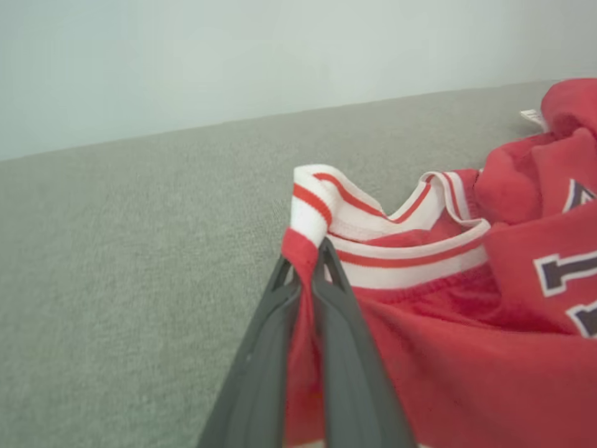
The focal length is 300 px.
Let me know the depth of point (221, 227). about 19.1 cm
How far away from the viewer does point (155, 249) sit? about 17.8 cm
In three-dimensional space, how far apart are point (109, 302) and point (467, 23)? about 66.9 cm
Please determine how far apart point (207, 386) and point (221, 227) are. about 9.5 cm
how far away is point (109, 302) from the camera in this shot about 15.2 cm
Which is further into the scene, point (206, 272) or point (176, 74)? point (176, 74)
